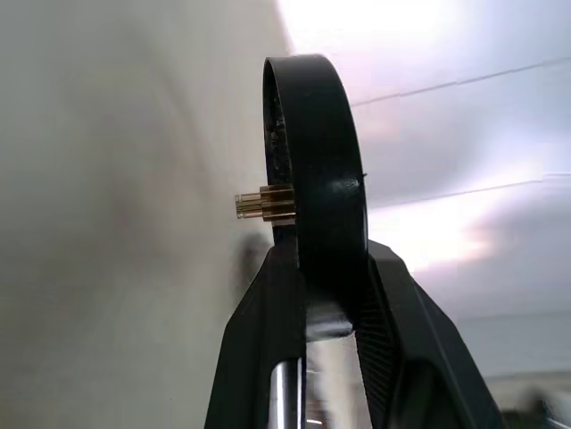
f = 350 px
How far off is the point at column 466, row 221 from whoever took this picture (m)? Roughly 0.862 meters.
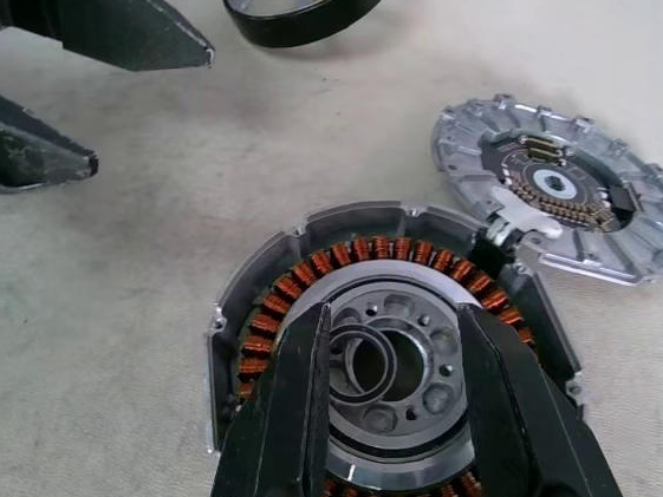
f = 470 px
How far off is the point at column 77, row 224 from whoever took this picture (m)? Roughly 0.159 meters.
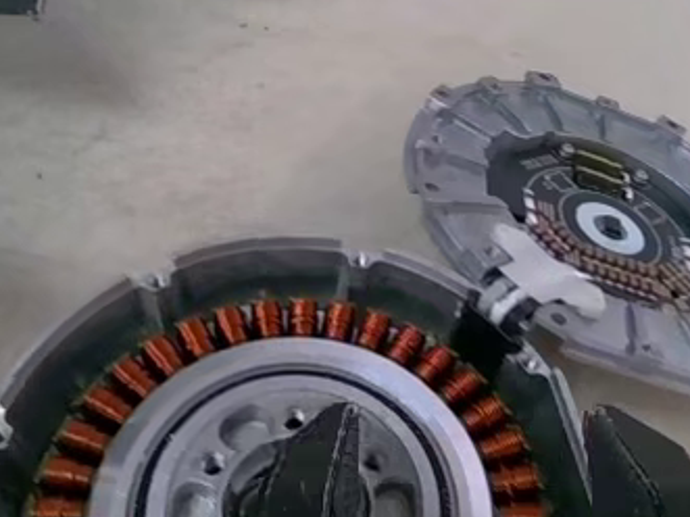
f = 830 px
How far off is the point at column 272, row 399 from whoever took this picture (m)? Roughly 0.120 meters.
